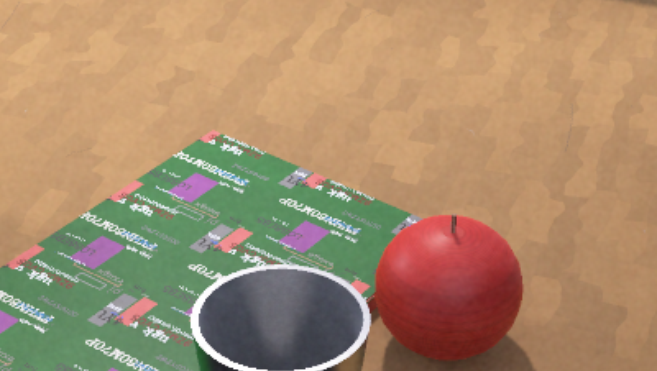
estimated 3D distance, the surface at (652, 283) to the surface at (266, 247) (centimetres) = 20.8
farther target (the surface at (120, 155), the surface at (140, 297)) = surface at (120, 155)
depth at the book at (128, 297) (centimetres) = 80.8
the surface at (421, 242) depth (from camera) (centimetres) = 75.9
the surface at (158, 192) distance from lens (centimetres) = 88.6
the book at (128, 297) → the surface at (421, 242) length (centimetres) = 15.5
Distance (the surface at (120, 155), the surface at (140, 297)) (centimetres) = 15.0
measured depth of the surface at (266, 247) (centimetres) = 84.6
